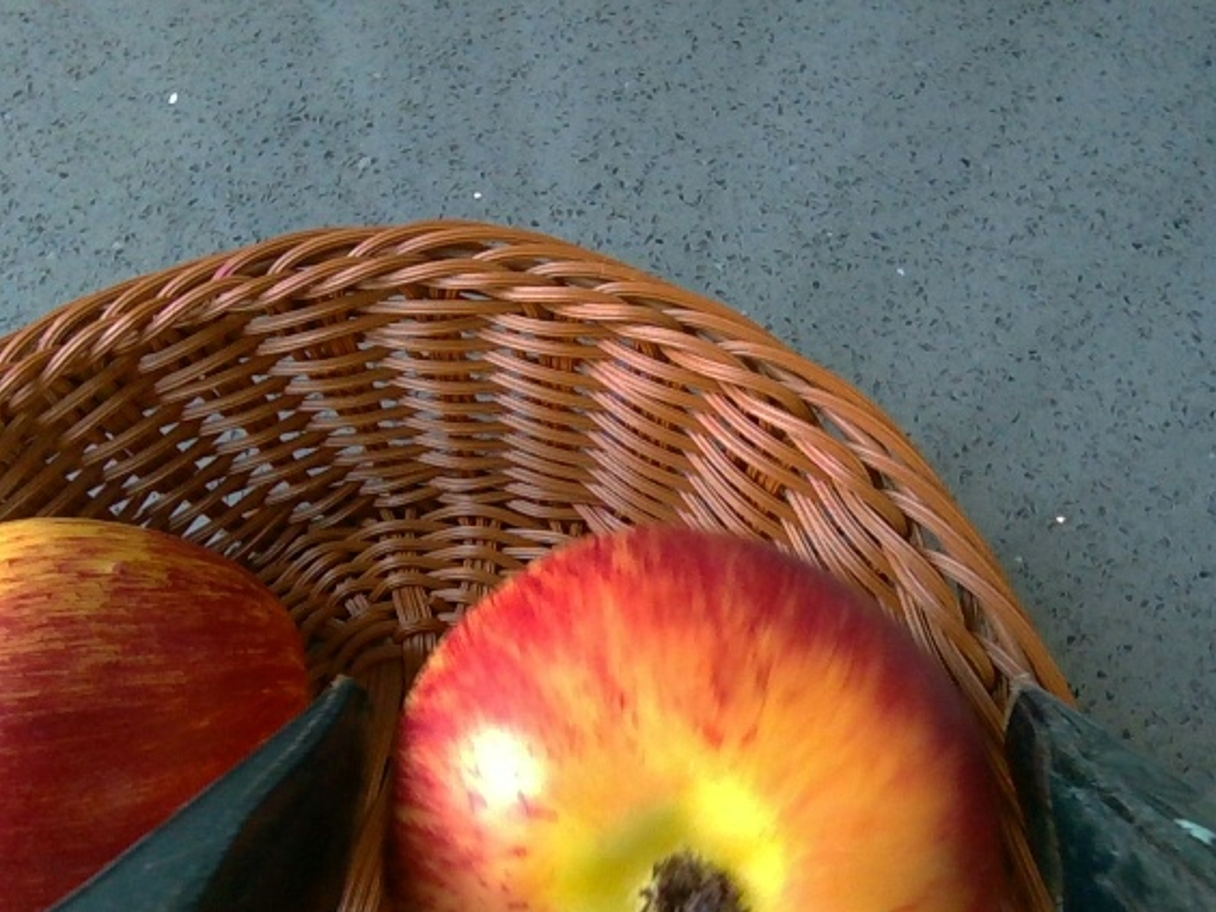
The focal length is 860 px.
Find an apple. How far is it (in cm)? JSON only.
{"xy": [697, 792], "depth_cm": 7.7}
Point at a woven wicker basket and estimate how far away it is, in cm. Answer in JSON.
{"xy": [380, 415], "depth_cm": 19.4}
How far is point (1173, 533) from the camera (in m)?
0.223
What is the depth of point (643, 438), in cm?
18.2
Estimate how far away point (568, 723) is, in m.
0.079
